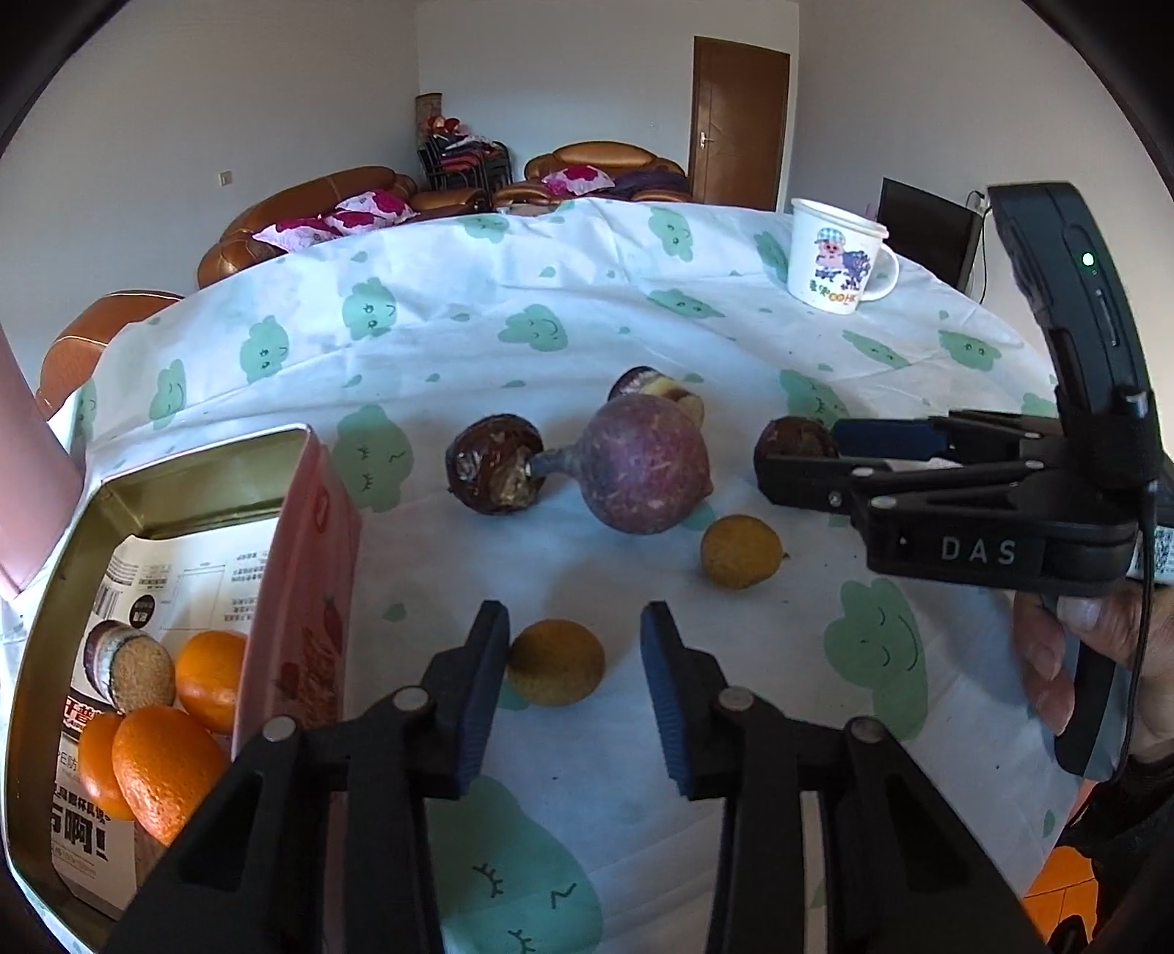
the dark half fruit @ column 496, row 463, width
2.9 cm.
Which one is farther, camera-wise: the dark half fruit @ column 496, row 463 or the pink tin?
The dark half fruit.
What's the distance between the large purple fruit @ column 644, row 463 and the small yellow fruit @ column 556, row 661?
6.4 cm.
